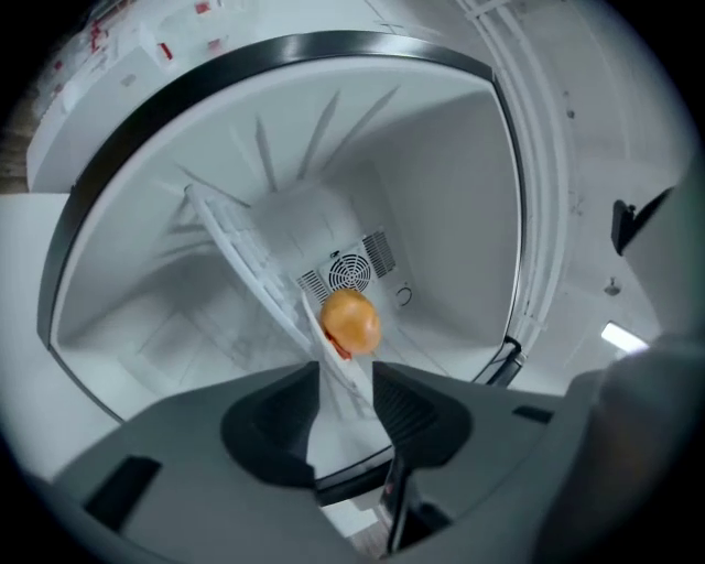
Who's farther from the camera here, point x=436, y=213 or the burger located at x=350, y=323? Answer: Point x=436, y=213.
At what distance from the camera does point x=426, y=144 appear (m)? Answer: Approx. 0.152 m.
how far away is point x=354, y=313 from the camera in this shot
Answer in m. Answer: Approx. 0.161 m.
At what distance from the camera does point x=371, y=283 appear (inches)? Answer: Approx. 12.8 in.
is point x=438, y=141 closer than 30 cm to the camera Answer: Yes.
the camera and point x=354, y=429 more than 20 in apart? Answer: No.
